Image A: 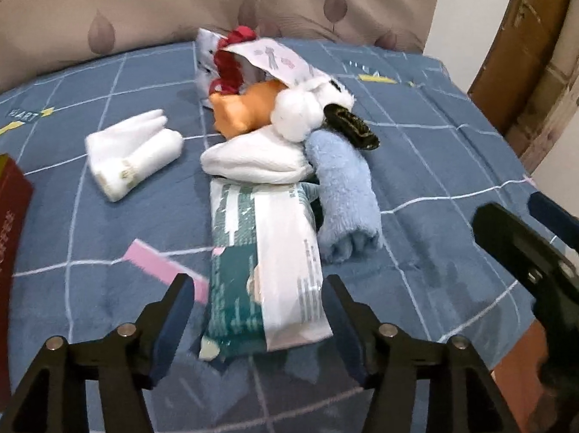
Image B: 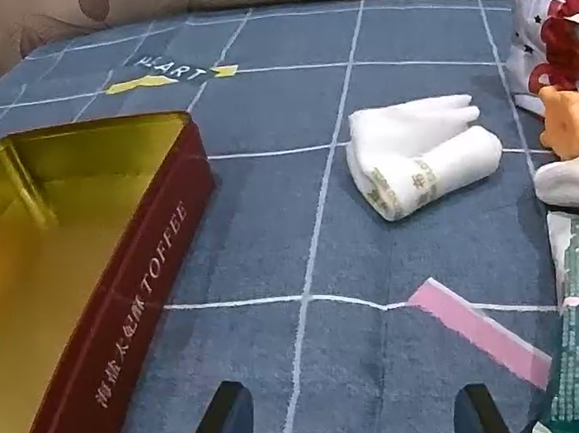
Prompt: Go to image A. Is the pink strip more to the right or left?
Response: left

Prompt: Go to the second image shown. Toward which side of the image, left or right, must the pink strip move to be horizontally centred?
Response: left

